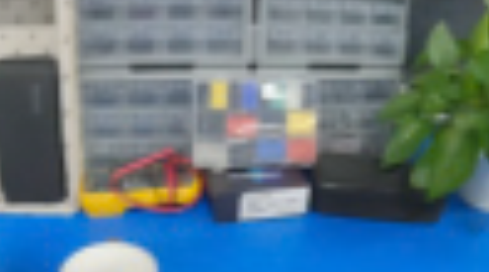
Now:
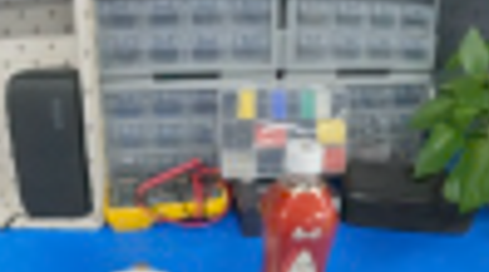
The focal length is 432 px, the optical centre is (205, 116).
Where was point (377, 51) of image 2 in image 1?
[348, 47]
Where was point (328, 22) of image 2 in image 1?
[299, 17]
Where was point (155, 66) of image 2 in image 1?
[131, 57]
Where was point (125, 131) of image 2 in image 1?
[101, 120]
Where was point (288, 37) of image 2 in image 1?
[260, 31]
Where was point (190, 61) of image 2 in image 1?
[165, 53]
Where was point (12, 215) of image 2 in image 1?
out of view
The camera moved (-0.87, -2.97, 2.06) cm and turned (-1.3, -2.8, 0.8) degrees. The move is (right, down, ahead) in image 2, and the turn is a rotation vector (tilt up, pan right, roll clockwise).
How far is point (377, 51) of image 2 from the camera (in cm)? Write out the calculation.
Match in image 1: (348, 47)
Lens distortion: too large to triangulate
Estimated depth ~ 66.6 cm
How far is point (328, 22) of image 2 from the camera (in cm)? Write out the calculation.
Match in image 1: (299, 17)
Lens distortion: too large to triangulate
Estimated depth ~ 64.2 cm
